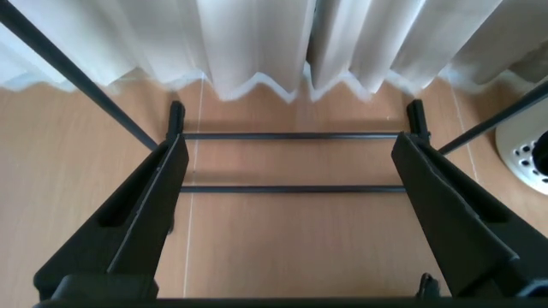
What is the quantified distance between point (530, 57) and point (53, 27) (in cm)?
131.6

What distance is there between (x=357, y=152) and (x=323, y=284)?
38.1 cm

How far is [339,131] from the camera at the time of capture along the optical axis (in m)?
0.866

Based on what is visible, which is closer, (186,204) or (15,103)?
(186,204)

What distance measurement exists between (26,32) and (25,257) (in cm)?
68.9

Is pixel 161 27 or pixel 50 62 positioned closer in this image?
pixel 50 62

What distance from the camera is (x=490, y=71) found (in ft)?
2.721

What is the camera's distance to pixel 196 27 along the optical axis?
0.670m

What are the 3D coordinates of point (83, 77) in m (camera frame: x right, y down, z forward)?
(-0.291, -0.118, 0.428)

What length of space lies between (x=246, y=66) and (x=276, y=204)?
0.415 meters

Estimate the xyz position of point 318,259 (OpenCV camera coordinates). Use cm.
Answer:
(12.3, 27.9, 73.3)

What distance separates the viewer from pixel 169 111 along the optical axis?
2.817 ft

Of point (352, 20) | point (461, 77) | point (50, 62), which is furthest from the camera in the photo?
point (461, 77)

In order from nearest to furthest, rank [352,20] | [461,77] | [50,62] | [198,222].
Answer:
[50,62] < [352,20] < [198,222] < [461,77]

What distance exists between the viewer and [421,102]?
33.94 inches

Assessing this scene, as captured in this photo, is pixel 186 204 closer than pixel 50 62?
No

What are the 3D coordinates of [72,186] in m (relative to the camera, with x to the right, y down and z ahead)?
(-0.586, 0.095, 0.812)

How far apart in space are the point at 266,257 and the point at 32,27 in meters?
0.645

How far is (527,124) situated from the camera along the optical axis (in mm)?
720

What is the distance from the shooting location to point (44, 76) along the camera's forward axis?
0.891m

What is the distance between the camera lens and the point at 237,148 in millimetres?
844

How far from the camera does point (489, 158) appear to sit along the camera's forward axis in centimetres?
82.6

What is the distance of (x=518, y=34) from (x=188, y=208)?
3.216 ft
